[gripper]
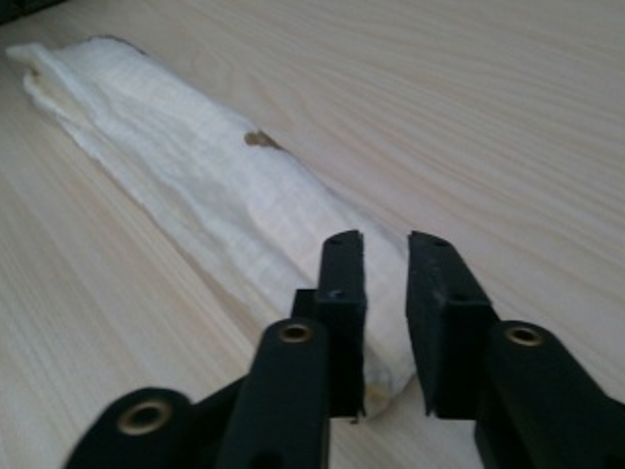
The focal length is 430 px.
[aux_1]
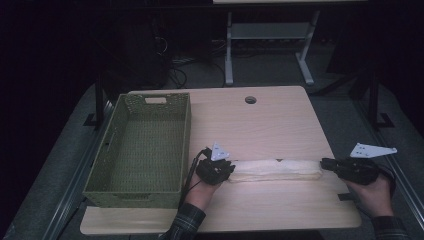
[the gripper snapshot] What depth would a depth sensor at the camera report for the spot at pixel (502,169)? 20.8 cm
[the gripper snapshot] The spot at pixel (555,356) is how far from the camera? 5.9 cm
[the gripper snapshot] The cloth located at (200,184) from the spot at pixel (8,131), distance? 15.5 cm
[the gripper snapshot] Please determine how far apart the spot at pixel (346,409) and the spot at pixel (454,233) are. 13.2 cm
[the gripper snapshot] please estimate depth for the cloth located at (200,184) 20.3 cm
